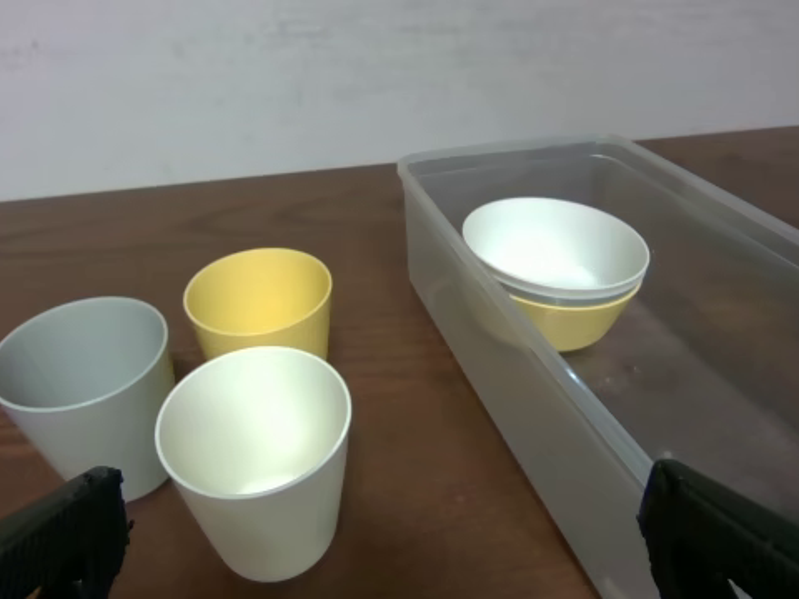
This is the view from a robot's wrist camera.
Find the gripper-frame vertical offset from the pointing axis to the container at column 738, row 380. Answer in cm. Down 12.2 cm
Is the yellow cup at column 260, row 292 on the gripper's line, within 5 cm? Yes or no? No
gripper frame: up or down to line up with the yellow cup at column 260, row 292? Down
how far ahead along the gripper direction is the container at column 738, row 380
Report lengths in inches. 8.3 in
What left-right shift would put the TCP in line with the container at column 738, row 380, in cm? Right 23.1 cm
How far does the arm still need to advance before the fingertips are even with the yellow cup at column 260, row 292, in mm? 215 mm
